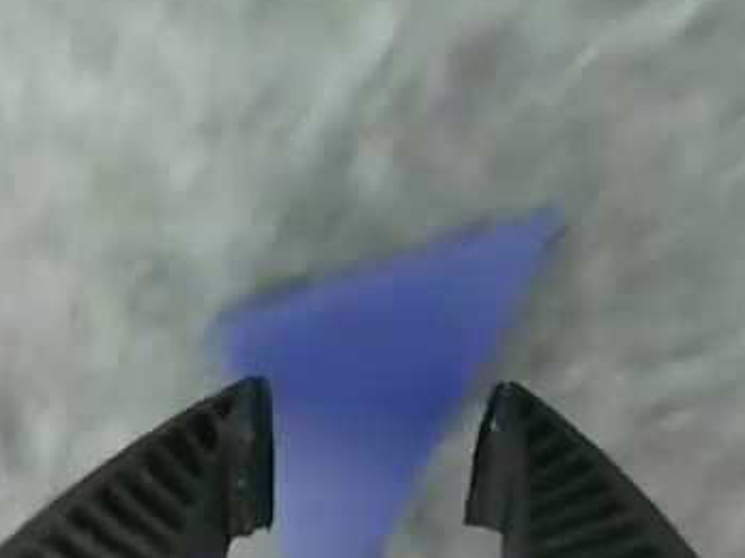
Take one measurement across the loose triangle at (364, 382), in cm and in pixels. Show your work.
Real span ~ 3.4 cm
Edge pixels: (233, 308), (446, 428)
Span in pixels = sqrt((446 - 233)**2 + (428 - 308)**2) = 244 px
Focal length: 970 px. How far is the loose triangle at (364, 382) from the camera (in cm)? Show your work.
Depth = focal length * real span / span in pixels = 970 * 3.4 / 244 = 13.5 cm
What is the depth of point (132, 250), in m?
0.139
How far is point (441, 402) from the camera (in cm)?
13.6
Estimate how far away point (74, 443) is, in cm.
14.4
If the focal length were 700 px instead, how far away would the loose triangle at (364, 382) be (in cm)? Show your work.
Depth = focal length * real span / span in pixels = 700 * 3.4 / 244 = 9.8 cm
